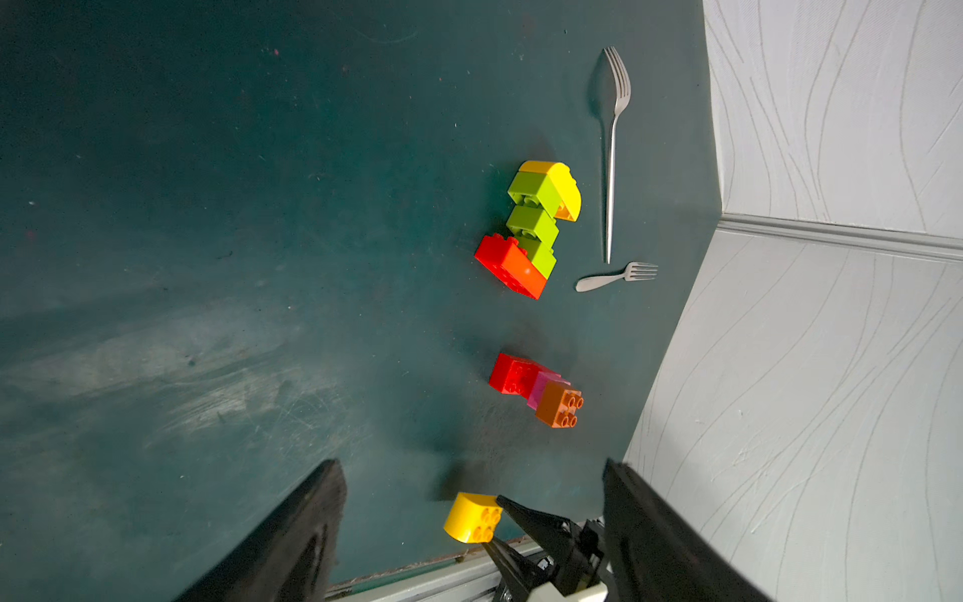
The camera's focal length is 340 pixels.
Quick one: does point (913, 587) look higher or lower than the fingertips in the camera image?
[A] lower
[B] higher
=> [A] lower
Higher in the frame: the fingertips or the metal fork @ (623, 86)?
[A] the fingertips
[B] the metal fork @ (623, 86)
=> [B] the metal fork @ (623, 86)
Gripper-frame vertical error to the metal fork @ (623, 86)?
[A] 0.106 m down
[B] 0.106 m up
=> [B] 0.106 m up
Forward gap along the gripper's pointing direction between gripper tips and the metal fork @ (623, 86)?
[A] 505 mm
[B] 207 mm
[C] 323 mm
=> [C] 323 mm
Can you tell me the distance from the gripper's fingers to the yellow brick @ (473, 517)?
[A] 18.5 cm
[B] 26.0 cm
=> [B] 26.0 cm
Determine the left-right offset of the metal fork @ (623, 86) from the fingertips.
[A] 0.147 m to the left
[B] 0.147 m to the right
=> [B] 0.147 m to the right
